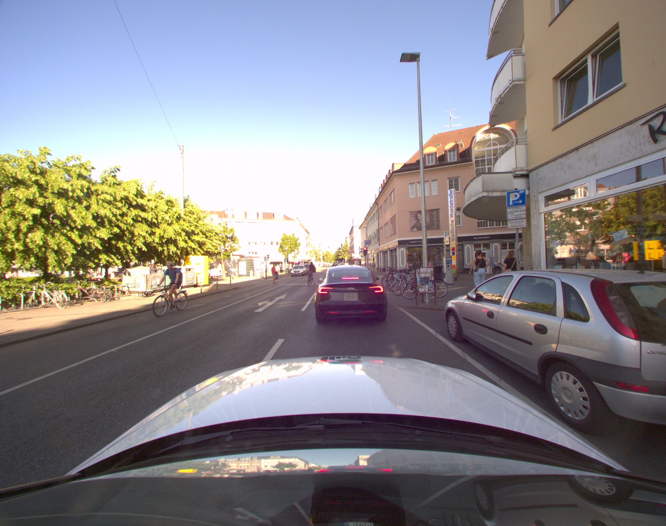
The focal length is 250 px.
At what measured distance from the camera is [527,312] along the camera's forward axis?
2845 millimetres

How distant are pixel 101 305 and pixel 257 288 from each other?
8.12m

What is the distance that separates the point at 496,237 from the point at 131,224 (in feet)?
94.0

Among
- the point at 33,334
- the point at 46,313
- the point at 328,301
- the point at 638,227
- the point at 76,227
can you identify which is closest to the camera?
the point at 328,301

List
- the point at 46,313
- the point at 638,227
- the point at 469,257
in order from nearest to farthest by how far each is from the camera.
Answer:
the point at 638,227
the point at 46,313
the point at 469,257

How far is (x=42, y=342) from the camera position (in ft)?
19.1

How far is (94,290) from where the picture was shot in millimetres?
11750

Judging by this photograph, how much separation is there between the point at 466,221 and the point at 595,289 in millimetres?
25369

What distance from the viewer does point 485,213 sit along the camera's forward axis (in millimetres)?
12385

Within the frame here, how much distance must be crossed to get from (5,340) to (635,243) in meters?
15.0

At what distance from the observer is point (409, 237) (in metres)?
26.9

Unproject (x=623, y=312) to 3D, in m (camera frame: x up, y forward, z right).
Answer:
(-0.42, 2.08, 2.39)

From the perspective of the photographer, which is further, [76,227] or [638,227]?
[76,227]

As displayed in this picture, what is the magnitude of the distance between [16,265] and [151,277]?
496cm

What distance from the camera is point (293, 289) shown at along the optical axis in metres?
15.0

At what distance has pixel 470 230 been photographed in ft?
81.5

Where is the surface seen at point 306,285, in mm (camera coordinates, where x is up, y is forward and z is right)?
(-1687, 17796, -2241)

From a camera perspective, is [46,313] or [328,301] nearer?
[328,301]

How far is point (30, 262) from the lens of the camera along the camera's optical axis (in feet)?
32.9

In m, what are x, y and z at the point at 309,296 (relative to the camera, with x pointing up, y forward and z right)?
(-1.63, 11.83, -1.32)

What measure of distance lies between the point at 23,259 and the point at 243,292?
8783mm

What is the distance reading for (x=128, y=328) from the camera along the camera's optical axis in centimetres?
671

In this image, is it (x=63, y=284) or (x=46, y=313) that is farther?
(x=63, y=284)
